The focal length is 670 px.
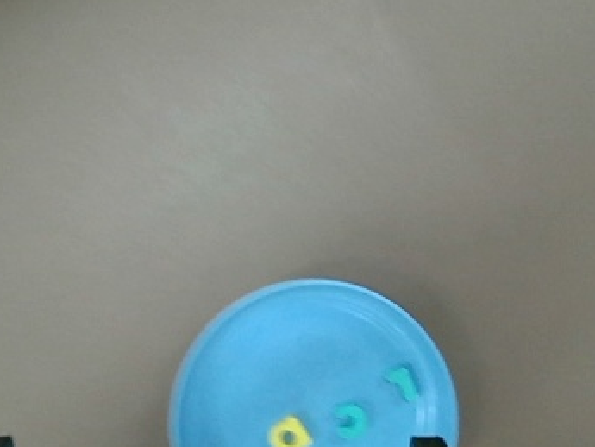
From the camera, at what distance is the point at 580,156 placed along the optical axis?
508mm

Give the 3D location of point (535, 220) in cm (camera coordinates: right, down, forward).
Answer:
(17.5, -0.3, 50.5)

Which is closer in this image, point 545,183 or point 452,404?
point 452,404

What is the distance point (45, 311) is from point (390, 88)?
301 millimetres

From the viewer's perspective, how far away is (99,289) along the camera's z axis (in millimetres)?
480

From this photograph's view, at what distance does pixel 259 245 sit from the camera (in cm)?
49.0

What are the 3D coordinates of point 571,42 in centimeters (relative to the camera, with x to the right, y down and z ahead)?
(20.5, -13.7, 50.8)

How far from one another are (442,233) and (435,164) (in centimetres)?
5.1

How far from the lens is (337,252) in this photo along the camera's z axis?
1.621 feet

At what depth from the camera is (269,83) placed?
490 millimetres

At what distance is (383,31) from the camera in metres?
0.497

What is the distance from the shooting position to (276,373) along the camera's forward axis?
48.5 centimetres

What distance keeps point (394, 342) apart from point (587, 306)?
148 millimetres

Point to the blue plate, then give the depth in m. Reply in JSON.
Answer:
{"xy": [226, 365], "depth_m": 0.481}

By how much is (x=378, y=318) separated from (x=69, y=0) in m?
0.324

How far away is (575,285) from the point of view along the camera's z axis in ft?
1.664
